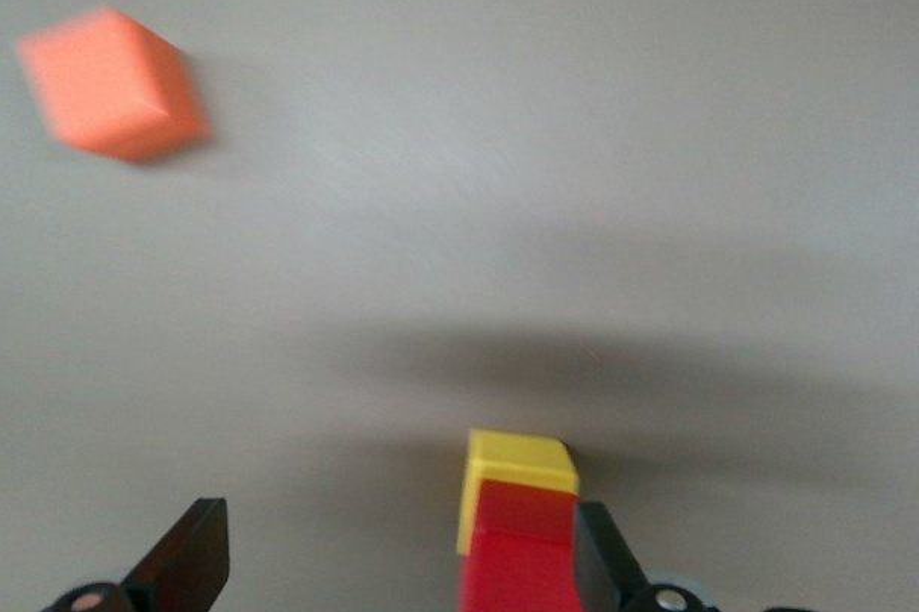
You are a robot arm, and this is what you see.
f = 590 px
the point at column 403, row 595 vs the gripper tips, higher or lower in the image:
lower
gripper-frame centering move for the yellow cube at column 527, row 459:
5 centimeters to the right and 3 centimeters down
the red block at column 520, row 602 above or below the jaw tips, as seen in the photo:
below
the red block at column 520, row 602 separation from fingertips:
11 centimeters
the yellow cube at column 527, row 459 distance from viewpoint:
29 centimeters
